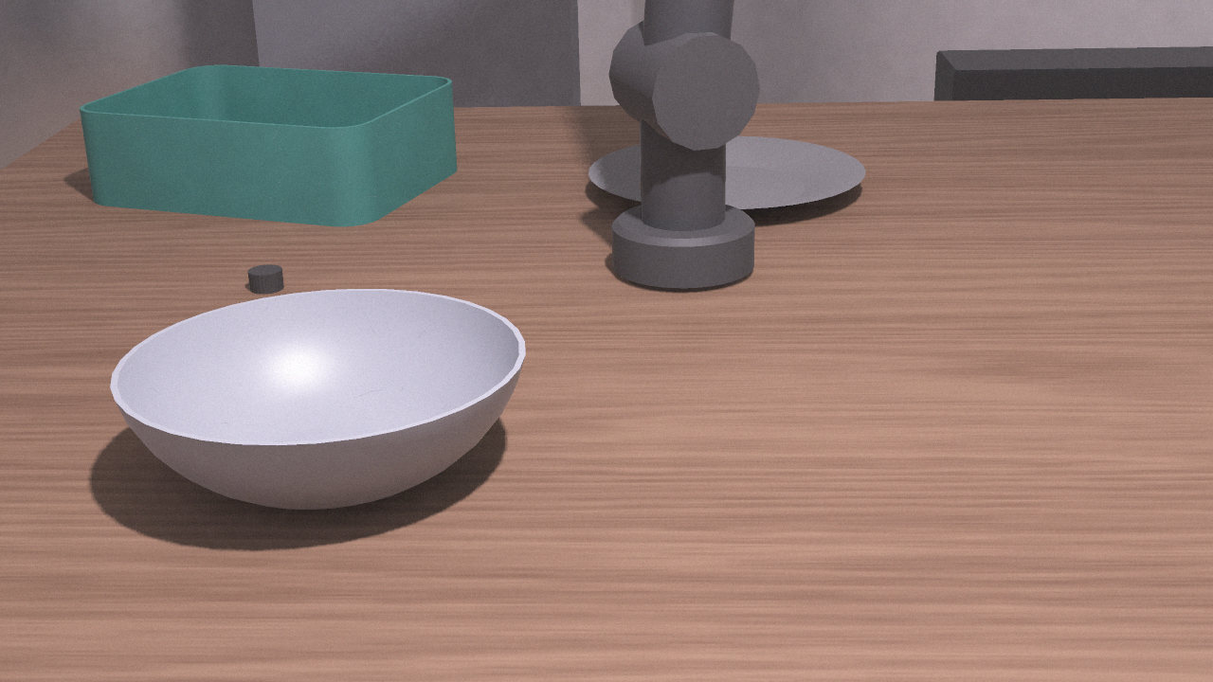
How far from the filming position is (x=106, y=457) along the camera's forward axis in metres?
0.75

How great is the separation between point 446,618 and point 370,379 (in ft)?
0.70

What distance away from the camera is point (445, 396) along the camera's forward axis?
0.77m

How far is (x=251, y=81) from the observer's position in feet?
4.22

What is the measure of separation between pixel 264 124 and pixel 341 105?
0.18m

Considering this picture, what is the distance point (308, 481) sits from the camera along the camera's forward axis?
642 millimetres

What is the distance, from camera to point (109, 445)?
30.09 inches

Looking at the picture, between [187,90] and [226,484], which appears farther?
[187,90]

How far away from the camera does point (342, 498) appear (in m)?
0.66

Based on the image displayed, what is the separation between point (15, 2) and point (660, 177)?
3290 millimetres

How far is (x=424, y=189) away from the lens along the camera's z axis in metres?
1.18

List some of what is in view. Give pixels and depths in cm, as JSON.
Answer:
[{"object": "bin", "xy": [269, 153], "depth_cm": 109.7}]

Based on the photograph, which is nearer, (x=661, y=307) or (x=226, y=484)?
(x=226, y=484)

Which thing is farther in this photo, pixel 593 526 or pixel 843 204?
pixel 843 204

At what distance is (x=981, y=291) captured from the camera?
94.4cm

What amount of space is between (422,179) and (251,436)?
0.45 metres

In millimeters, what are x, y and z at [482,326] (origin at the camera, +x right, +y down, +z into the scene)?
(-62, -7, 769)

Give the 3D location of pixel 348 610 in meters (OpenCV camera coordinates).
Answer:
(-0.104, 0.108, 0.614)
